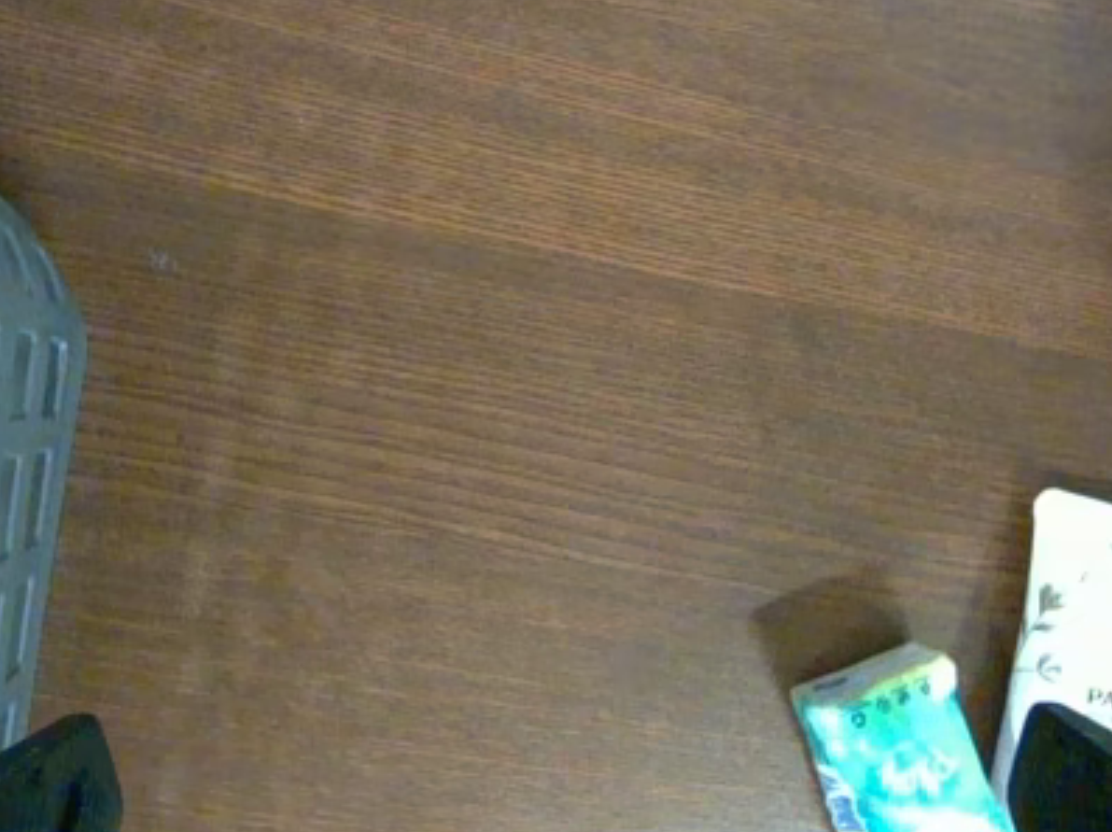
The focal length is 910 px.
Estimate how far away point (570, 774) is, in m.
0.32
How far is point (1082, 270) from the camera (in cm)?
33.8
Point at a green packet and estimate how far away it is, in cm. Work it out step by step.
Location: (920, 819)
Opposite edges: (827, 799), (972, 747)
Apparent span = √((972 - 827)² + (799 - 747)²) = 154 px
Actual span ≈ 5.2 cm
Distance from the camera = focal length × actual span / apparent span = 910 × 5.2 / 154 = 30.7 cm
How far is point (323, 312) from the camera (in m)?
0.31
